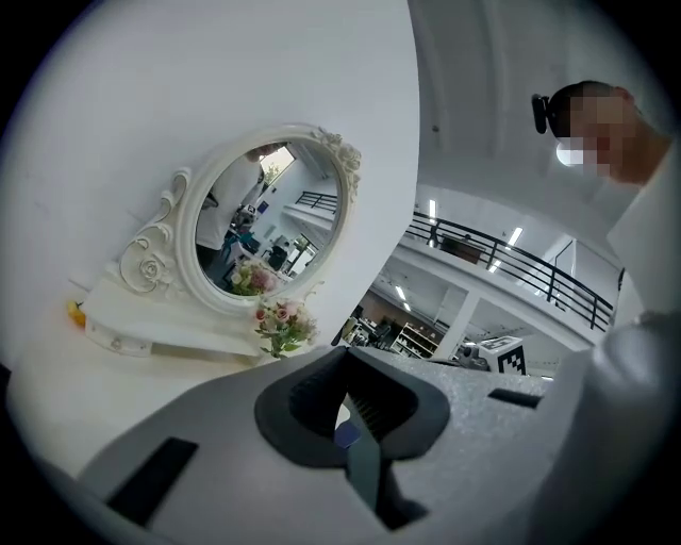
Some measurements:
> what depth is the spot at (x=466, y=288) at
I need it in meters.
It's about 2.21 m away.
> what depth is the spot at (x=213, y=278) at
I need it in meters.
It's about 0.43 m away.
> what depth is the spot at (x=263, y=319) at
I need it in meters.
It's about 0.39 m away.
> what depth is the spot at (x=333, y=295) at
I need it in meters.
It's about 0.82 m away.
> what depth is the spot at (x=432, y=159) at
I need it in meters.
It's about 3.39 m away.
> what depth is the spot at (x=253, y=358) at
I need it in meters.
It's about 0.44 m away.
